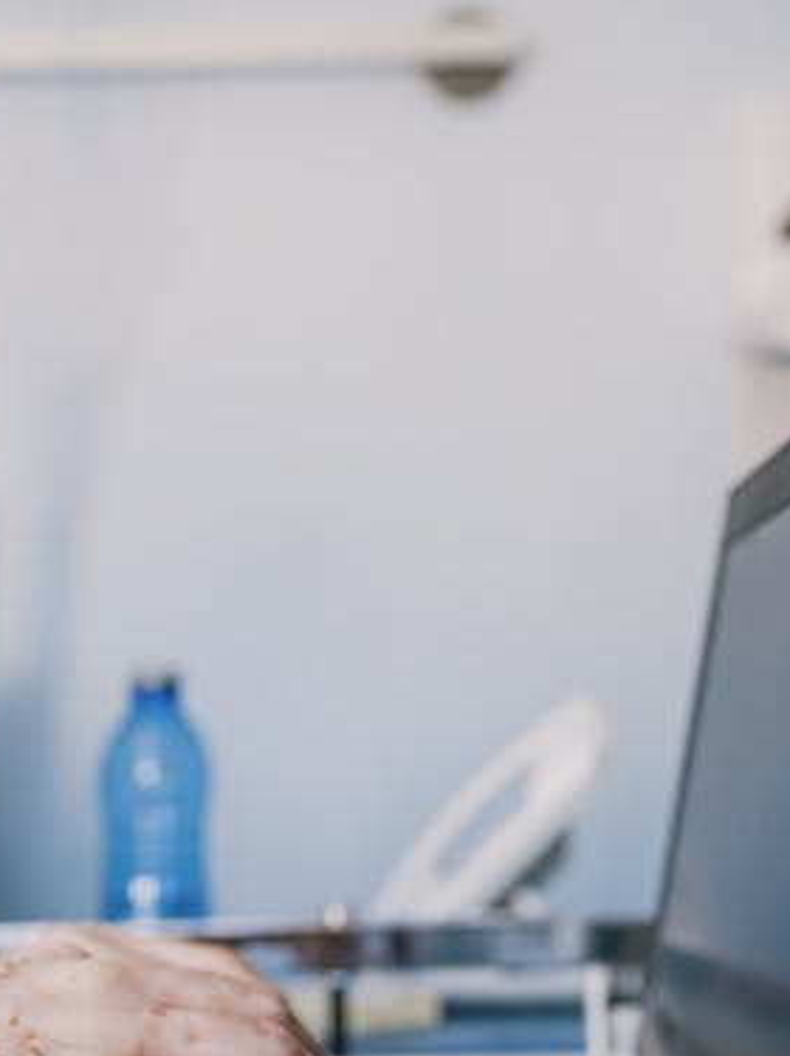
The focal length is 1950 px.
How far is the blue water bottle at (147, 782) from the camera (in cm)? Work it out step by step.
Endpoints: (155, 673), (154, 923)
True span ≈ 25.6 cm
Span in pixels = √((155 − 154)² + (923 − 673)²) = 250 px
Distance = focal length × true span ÷ span in pixels = 1950 × 25.6 ÷ 250 = 199.7 cm
